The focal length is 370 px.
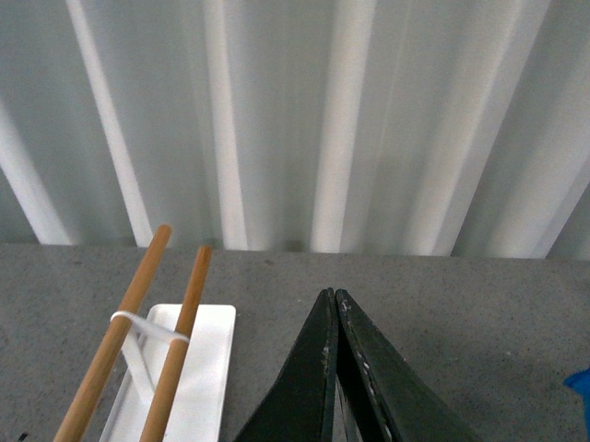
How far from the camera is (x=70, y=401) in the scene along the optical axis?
37.0 centimetres

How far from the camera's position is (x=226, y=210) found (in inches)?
21.61

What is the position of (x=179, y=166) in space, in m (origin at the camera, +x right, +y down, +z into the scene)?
(-0.169, -0.088, 0.537)

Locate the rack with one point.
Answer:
[198, 360]

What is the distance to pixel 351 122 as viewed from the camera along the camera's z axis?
460mm

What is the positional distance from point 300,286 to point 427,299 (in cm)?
18.1

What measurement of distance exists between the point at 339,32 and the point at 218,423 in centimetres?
43.1

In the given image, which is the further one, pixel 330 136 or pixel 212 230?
pixel 212 230

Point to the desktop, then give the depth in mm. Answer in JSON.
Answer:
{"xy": [461, 322], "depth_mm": 486}

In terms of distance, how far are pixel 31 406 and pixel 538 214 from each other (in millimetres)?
688

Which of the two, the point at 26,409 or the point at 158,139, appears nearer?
the point at 26,409

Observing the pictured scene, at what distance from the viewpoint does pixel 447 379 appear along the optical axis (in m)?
0.412

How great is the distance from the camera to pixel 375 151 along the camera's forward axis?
0.505 metres

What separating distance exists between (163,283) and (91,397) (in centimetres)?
29.3

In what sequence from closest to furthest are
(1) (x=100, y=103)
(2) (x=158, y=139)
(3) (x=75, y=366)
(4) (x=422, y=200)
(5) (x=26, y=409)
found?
1. (5) (x=26, y=409)
2. (3) (x=75, y=366)
3. (1) (x=100, y=103)
4. (2) (x=158, y=139)
5. (4) (x=422, y=200)

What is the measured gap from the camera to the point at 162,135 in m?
0.494

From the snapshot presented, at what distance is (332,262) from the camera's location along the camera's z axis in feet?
1.888

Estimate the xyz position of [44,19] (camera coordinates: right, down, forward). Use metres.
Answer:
(-0.288, -0.238, 0.420)

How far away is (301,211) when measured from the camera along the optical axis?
58.5 cm
